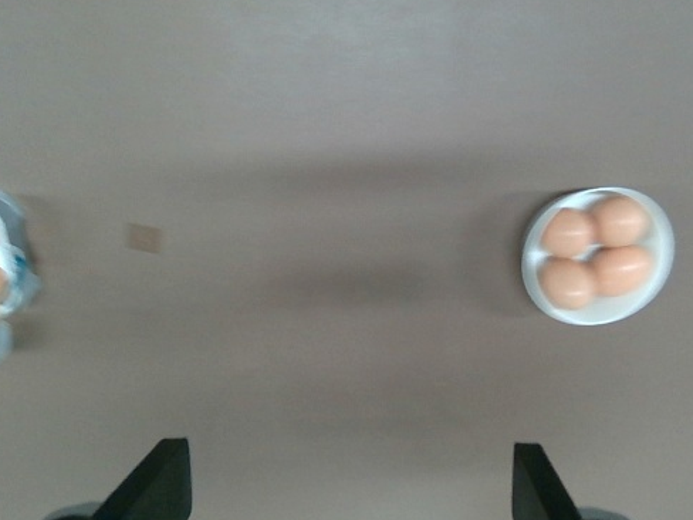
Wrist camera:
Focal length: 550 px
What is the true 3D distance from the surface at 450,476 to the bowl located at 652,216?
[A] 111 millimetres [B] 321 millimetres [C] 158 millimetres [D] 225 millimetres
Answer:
B
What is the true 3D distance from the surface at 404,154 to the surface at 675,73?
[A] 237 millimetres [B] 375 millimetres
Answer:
A
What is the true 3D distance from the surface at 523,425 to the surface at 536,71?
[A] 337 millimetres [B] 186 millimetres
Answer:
A
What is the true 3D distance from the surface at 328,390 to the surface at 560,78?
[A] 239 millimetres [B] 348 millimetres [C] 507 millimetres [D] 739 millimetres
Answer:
B
